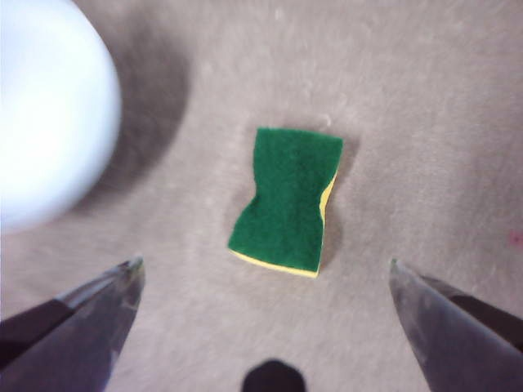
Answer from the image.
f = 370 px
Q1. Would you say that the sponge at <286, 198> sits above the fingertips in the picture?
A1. Yes.

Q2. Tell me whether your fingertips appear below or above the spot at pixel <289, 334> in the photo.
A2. Above.

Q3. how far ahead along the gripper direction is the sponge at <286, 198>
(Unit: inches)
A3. 5.0 in.

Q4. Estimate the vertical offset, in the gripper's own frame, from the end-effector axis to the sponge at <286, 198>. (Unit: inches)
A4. 1.0 in down.

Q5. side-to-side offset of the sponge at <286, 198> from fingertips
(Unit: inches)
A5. 0.5 in to the right.

